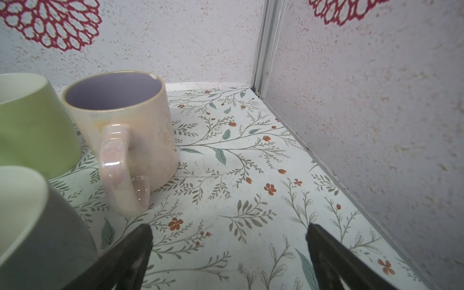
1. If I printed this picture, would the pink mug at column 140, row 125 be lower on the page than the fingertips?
No.
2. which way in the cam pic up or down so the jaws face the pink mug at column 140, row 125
Shift up, then it points at the pink mug at column 140, row 125.
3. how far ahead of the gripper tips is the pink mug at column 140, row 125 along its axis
Around 7.4 cm forward.
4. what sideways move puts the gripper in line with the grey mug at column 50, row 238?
Best guess: 10.2 cm left.
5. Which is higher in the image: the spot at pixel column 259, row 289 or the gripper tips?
The gripper tips are higher in the image.
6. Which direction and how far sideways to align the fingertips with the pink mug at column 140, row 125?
It comes to 8.2 cm left.
